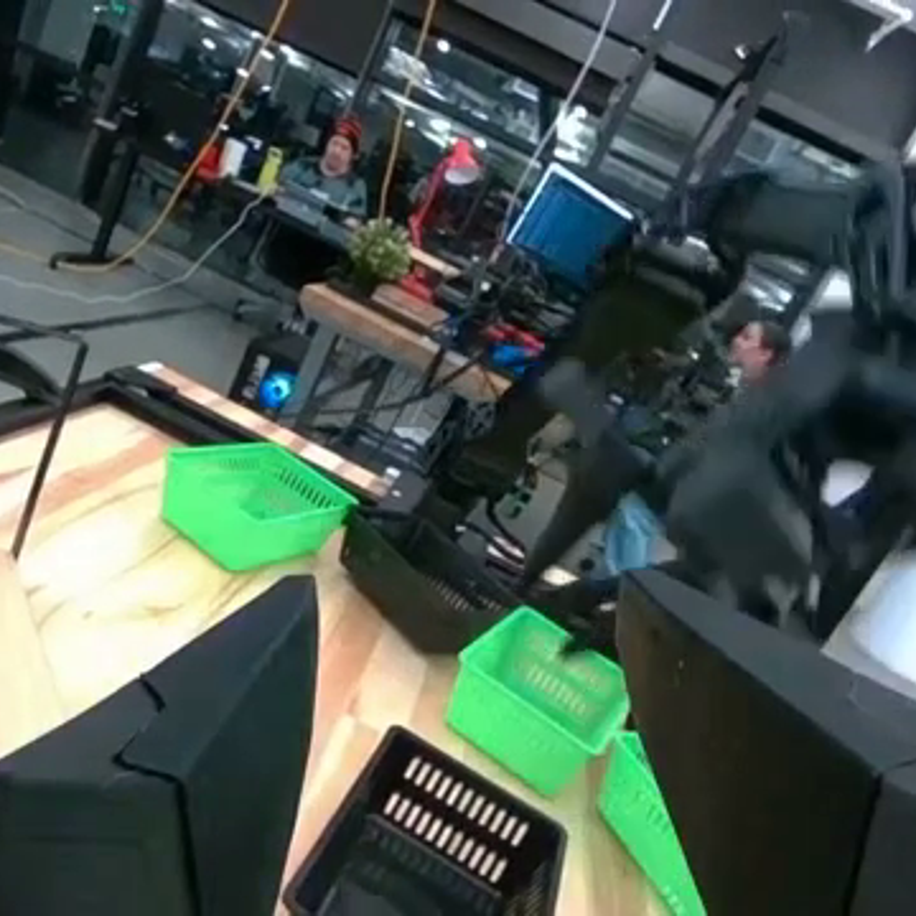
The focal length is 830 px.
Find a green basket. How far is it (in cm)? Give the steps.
Pixel: (265, 484)
Opposite edges: (173, 450), (314, 550)
Size in pixels = √((314 − 173)² + (550 − 450)²) = 173 px
Real size ≈ 14.9 cm
Depth = focal length × real size / size in pixels = 830 × 14.9 / 173 = 71.5 cm
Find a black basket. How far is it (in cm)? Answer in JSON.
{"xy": [436, 848], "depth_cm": 47.0}
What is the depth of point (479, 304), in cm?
211.1
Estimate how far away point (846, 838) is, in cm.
6.1
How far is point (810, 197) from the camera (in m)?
0.44
